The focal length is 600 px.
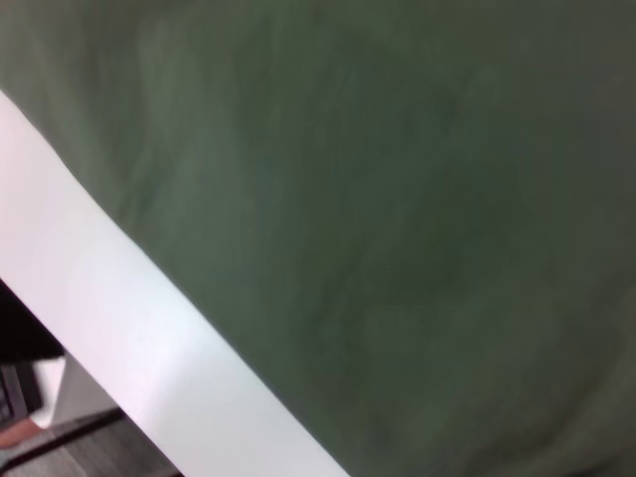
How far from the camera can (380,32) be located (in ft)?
0.765

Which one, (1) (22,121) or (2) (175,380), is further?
(1) (22,121)

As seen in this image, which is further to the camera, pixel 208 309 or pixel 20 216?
pixel 20 216

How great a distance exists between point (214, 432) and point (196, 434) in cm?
1.2

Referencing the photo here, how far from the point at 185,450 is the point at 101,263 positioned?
10.7cm

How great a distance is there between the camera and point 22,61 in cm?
33.9

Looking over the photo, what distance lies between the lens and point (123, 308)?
0.315m

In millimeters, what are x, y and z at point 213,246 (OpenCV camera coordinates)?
(-52, 3, 283)

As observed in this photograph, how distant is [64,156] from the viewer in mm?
336

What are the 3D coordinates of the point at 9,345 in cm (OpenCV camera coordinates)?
(-29.7, 9.8, 57.4)

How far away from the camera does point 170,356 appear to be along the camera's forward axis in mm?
300

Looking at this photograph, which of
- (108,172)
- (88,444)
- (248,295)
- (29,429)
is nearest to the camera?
(248,295)

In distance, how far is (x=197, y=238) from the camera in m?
0.288

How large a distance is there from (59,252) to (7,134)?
0.078m

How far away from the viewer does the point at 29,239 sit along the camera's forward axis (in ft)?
1.162

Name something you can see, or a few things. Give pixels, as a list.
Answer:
- shirt cloth (397, 199)
- floor (60, 448)

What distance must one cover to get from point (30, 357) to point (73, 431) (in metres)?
0.977

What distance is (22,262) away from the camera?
1.174 ft
